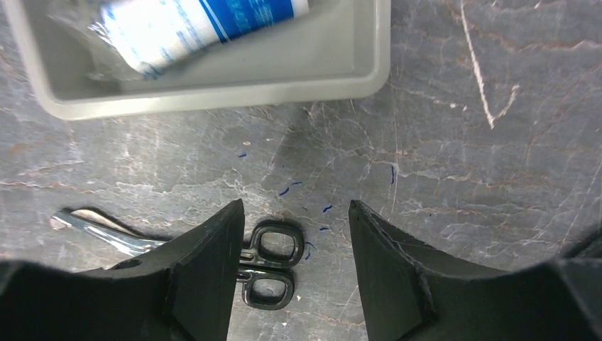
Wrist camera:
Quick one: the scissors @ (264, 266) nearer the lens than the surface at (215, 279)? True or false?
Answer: False.
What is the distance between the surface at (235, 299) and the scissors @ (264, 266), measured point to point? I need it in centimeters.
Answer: Straight line: 3.3 centimeters.
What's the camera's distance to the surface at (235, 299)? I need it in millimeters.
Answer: Maybe 202 millimeters.
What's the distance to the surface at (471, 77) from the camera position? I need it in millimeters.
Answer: Maybe 162 millimeters.
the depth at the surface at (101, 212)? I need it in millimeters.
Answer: About 177 millimeters from the camera.
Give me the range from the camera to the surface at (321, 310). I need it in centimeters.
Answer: Close to 20.8 centimeters.
